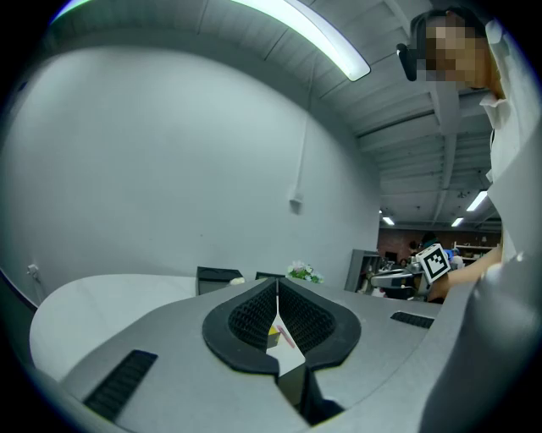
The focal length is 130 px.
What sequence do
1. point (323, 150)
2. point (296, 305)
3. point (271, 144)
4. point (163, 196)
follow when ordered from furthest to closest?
1. point (323, 150)
2. point (271, 144)
3. point (163, 196)
4. point (296, 305)

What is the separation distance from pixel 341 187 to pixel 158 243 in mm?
1507

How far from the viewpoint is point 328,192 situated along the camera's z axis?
3.600 feet

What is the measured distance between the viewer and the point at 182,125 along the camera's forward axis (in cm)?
51.7

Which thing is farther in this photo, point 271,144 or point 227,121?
point 271,144

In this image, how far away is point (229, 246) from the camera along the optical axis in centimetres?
66.4

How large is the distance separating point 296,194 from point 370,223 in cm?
154.4

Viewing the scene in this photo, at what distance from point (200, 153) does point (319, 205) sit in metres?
0.921

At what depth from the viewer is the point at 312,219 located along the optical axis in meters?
0.982

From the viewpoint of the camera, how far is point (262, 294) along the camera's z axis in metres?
0.087

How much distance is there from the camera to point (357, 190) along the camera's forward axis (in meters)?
1.425

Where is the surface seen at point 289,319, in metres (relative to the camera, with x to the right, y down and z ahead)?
(0.012, 0.085, 0.088)

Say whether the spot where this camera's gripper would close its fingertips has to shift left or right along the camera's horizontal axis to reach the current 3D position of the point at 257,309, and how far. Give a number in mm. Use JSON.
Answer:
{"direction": "left", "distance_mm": 21}

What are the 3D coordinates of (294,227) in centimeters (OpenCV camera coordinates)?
(13.7, 8.0, 89.2)

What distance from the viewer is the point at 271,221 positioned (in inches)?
31.37

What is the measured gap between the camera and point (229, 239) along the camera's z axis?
0.663 metres

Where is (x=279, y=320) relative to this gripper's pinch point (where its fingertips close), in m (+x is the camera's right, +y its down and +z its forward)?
(0.010, 0.328, 0.277)

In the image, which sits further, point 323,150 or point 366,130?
point 366,130

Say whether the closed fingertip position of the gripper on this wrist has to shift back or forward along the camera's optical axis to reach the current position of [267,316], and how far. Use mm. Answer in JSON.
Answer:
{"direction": "back", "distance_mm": 22}

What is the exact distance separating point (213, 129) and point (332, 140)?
114.7 cm

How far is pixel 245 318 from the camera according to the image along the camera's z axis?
0.067 metres

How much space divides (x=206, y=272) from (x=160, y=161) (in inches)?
22.67

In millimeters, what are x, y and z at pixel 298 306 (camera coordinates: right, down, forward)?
(17, 65, 79)

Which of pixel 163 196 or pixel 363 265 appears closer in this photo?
pixel 163 196

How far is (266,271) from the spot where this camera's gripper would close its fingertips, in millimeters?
734

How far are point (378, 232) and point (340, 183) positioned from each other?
57.61 inches

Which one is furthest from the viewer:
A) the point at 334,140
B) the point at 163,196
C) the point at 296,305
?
the point at 334,140
